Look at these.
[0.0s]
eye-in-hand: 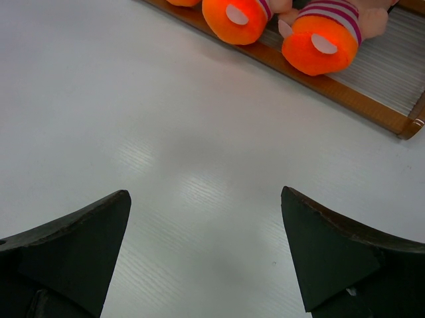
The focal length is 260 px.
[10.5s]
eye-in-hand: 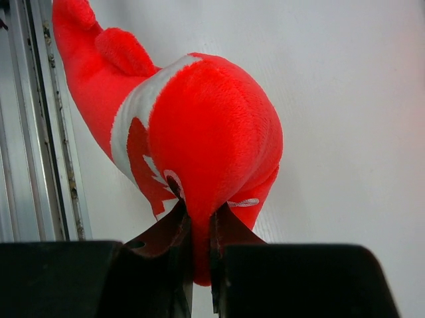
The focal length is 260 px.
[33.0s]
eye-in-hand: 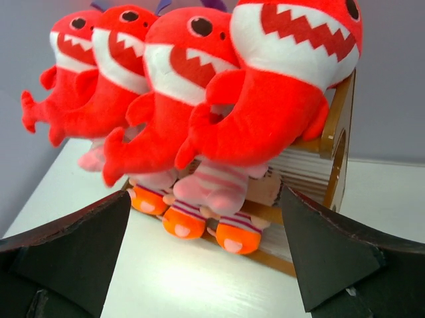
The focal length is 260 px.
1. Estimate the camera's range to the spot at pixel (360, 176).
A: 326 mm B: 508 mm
B
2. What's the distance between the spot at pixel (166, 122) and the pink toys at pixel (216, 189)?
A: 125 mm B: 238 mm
A
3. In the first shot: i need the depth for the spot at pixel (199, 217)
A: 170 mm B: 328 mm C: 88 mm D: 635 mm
B
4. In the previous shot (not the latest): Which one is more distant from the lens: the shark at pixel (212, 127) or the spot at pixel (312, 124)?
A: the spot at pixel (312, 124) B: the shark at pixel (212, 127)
A
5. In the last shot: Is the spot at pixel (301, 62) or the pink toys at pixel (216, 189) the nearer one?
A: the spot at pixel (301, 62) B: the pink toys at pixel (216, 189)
A
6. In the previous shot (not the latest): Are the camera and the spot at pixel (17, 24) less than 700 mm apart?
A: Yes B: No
A
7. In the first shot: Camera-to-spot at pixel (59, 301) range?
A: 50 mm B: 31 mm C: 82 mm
C
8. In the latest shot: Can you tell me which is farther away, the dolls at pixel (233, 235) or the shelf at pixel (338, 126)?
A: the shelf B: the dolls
B
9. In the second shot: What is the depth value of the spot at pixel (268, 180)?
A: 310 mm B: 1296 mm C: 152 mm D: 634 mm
C
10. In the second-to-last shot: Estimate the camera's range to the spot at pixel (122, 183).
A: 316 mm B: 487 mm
A
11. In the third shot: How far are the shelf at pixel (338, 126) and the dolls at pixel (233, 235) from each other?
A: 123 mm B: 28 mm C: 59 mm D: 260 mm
D
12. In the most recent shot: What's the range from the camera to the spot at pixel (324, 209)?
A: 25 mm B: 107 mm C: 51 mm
B
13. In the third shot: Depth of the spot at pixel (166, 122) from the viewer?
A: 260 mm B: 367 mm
A
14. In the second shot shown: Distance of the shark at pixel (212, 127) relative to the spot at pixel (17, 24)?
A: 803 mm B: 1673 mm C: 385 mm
C
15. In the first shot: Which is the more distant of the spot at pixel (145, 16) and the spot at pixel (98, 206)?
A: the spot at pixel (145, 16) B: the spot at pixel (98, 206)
A
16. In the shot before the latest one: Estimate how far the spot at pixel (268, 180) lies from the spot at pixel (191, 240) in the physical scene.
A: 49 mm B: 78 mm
B
